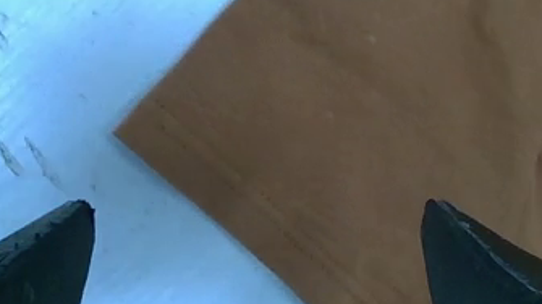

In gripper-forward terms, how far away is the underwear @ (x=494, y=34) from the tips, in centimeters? 8.4 centimeters
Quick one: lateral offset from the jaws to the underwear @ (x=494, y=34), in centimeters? right by 7.9 centimeters
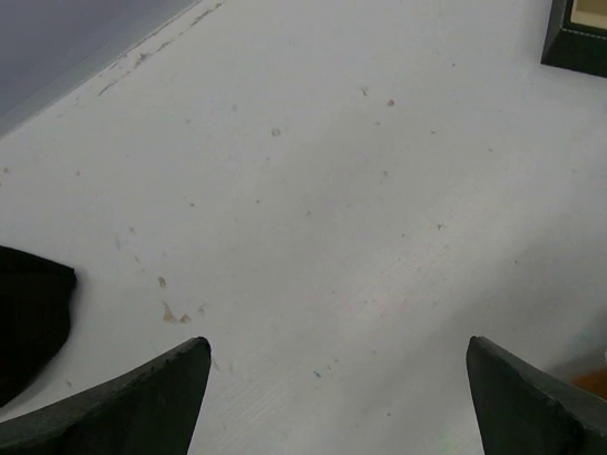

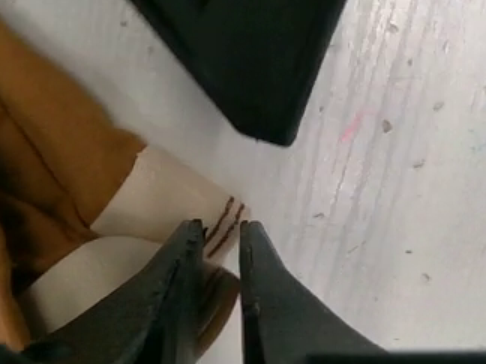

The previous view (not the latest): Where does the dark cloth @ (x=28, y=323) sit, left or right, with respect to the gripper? left
